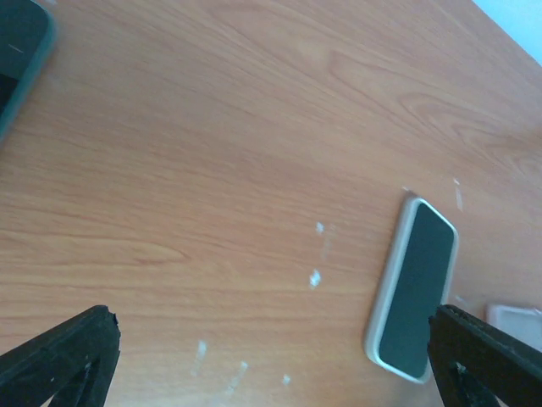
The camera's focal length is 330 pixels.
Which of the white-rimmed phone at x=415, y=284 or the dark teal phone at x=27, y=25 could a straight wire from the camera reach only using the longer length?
the white-rimmed phone
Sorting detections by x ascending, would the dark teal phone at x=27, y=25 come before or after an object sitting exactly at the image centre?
before
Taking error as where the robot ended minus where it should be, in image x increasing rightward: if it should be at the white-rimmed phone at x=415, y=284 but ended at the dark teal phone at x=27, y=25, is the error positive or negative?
negative
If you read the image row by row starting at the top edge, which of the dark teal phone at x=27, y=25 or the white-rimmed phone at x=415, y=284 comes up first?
the dark teal phone
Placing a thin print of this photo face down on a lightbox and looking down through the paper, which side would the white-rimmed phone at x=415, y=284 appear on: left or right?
left
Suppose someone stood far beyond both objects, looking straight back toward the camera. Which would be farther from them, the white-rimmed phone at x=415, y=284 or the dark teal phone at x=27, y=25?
the dark teal phone
